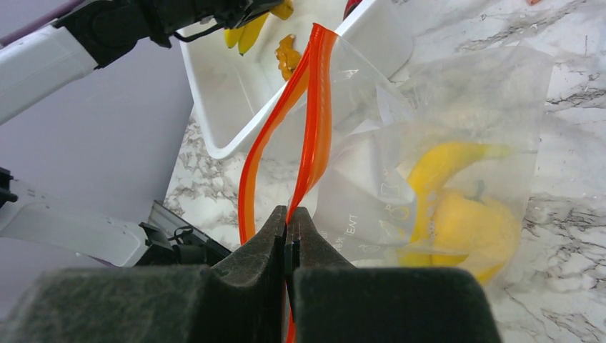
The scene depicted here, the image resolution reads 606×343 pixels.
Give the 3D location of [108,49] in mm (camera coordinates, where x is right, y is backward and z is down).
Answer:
(-227, -354, -143)

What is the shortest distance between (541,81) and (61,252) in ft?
3.00

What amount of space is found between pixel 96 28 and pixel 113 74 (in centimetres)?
40.6

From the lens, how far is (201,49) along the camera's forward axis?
569 millimetres

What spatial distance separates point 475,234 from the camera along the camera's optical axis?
298 millimetres

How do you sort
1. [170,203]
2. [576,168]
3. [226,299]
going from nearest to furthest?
1. [226,299]
2. [576,168]
3. [170,203]

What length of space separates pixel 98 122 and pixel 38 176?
0.16 metres

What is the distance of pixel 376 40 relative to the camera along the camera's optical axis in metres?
0.35

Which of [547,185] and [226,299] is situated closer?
[226,299]

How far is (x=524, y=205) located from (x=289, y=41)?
1.507ft

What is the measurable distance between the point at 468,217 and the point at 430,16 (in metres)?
0.28

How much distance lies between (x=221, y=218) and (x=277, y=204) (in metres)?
0.15

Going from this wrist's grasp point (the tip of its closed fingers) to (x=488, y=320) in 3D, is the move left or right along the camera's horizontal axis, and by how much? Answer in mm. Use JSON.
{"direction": "right", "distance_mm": 26}

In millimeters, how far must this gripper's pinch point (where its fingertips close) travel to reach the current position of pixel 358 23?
235

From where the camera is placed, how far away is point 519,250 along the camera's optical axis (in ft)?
0.98

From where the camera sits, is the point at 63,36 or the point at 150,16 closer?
the point at 63,36

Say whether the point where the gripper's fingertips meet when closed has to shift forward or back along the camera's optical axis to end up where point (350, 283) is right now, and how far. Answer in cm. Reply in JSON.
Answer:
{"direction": "back", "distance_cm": 11.6}

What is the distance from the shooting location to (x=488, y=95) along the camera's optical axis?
1.129 ft

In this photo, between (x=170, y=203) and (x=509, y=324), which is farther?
(x=170, y=203)

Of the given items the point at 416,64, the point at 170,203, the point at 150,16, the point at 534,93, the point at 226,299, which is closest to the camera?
the point at 226,299

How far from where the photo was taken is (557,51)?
312 millimetres

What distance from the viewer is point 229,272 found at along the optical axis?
0.239ft

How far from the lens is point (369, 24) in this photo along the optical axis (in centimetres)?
32.1

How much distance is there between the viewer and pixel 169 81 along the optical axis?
778 mm

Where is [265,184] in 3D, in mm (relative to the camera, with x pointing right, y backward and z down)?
(-71, -555, 20)

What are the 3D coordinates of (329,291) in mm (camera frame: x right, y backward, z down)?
(2, -32, 12)

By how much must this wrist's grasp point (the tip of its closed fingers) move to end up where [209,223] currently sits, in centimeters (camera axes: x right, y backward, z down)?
(-19.1, -49.1, 8.4)
